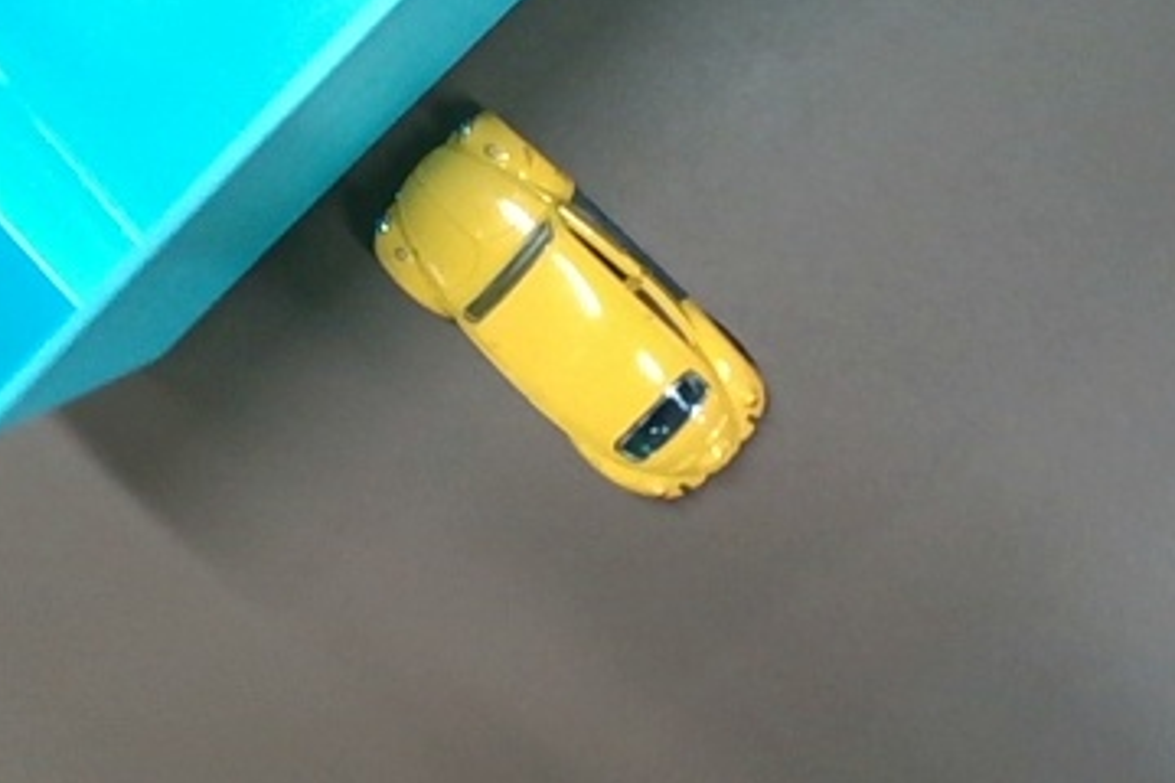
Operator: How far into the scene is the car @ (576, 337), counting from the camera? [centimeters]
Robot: roughly 30.1 cm
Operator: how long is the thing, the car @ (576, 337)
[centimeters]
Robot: roughly 10.6 cm
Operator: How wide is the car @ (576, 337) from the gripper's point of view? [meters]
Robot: roughly 0.044 m
